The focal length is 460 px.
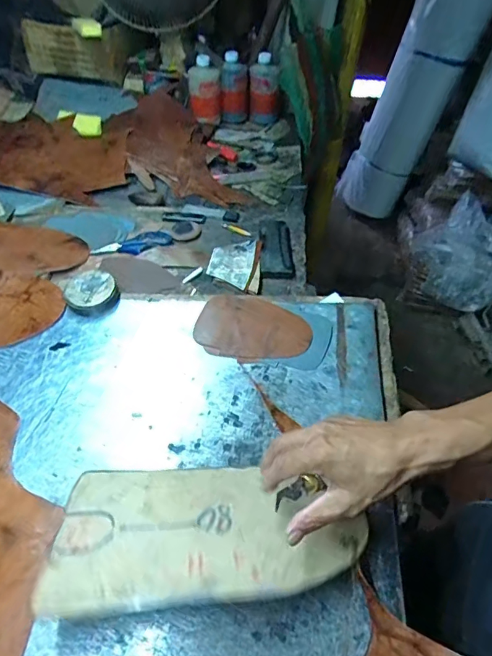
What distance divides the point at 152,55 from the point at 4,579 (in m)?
1.24

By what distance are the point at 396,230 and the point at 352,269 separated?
0.29 metres

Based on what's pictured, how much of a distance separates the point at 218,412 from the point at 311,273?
1.45m

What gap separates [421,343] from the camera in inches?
69.35

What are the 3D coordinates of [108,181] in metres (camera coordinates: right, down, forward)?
(-0.290, -0.309, 0.963)

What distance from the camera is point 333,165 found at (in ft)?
5.36

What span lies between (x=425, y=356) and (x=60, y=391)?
4.808 feet

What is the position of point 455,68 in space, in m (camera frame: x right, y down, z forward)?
(0.852, -1.056, 1.859)

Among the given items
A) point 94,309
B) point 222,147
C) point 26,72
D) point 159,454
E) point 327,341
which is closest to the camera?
point 159,454

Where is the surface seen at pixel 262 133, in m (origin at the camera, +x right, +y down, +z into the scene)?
(0.041, -0.486, 1.138)

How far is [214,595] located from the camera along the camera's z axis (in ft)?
1.27

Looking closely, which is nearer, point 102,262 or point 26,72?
point 102,262

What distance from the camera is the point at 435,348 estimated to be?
1752mm

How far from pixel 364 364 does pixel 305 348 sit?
3.15 inches

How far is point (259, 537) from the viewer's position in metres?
0.43

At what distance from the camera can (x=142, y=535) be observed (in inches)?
17.43

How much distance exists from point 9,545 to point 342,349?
44.6 centimetres

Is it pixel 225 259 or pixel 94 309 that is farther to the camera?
pixel 225 259

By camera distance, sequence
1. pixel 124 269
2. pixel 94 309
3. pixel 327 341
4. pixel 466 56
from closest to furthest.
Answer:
pixel 327 341
pixel 94 309
pixel 124 269
pixel 466 56

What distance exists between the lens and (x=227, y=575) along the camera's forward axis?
40.2 cm

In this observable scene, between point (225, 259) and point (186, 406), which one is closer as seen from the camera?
point (186, 406)

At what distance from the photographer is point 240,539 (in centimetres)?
43.4

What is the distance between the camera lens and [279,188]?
3.207ft
